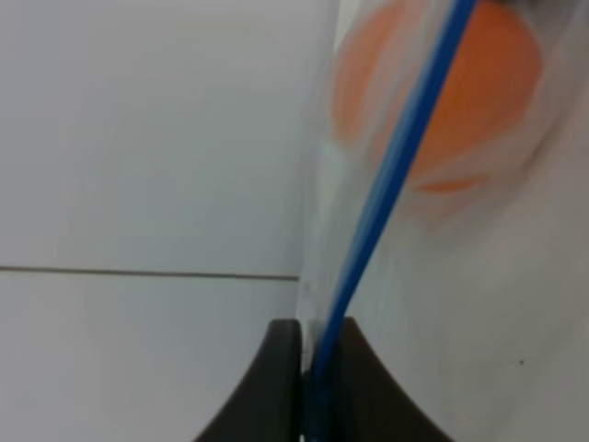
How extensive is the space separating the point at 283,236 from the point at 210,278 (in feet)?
0.215

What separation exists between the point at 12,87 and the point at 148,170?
100 millimetres

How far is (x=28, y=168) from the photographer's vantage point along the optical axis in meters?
0.384

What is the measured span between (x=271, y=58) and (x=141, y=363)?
25.4 cm

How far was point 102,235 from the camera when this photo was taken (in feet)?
1.342

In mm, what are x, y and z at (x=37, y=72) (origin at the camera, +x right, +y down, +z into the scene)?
(-170, -99, 366)

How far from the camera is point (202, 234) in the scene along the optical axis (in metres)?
0.424

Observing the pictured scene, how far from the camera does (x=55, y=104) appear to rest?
37.4cm

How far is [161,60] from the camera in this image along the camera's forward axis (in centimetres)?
37.8

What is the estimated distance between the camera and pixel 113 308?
42.4cm

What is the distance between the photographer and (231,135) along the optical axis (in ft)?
1.327

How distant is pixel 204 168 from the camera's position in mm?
408

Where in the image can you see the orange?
(479, 92)

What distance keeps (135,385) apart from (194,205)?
15.5 cm

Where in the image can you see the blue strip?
(386, 184)

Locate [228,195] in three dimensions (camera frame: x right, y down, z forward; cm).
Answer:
(-5.3, -2.2, 41.8)
